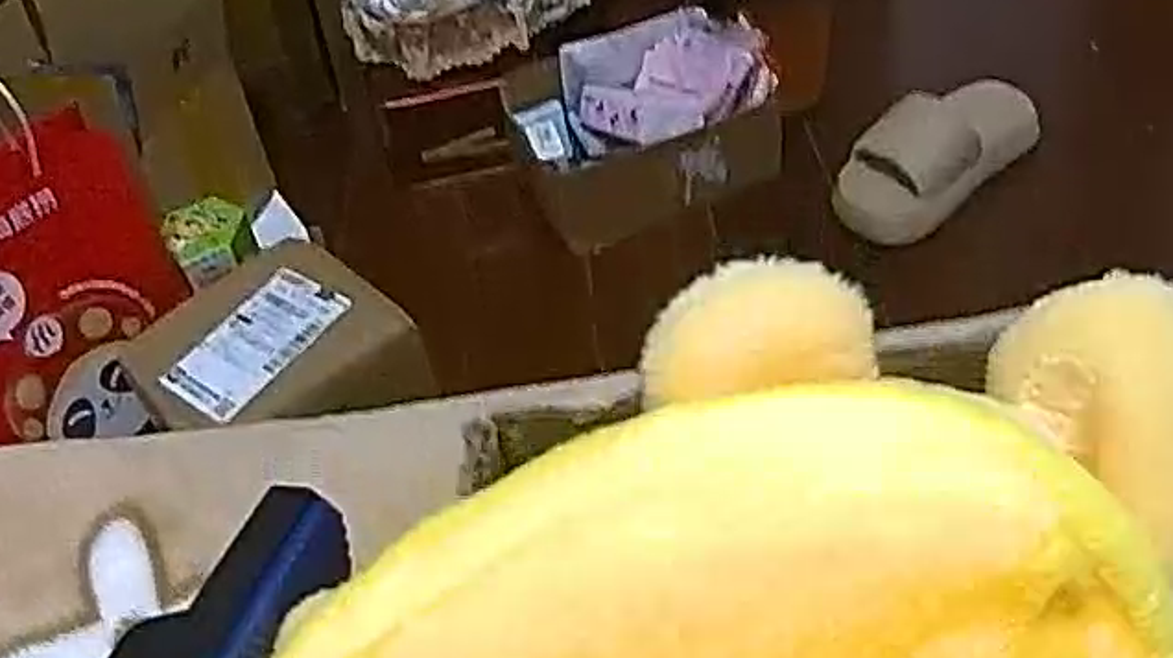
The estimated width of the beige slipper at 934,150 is 10.7 centimeters.
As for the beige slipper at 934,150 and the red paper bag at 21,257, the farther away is the beige slipper.
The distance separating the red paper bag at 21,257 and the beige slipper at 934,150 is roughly 75.8 centimeters.
